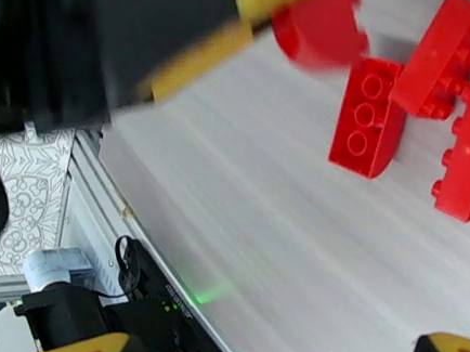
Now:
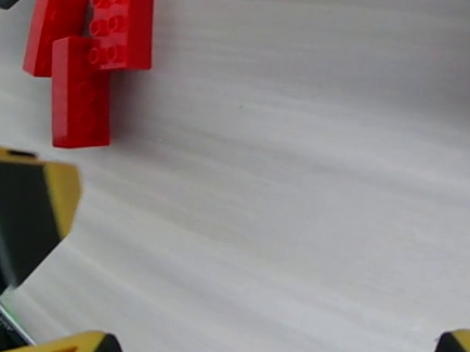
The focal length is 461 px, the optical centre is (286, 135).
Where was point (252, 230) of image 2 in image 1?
out of view
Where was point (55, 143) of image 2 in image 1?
[442, 205]
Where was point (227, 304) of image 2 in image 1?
out of view
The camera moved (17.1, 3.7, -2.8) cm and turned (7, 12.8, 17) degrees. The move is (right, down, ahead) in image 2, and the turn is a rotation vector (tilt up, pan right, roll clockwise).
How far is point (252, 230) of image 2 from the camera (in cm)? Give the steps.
Same point in image 1: out of view, so can't triangulate
Estimated depth ≈ 21.1 cm
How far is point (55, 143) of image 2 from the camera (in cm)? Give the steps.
Same point in image 1: (442, 205)
Lens distortion: too large to triangulate
Estimated depth ≈ 24.1 cm
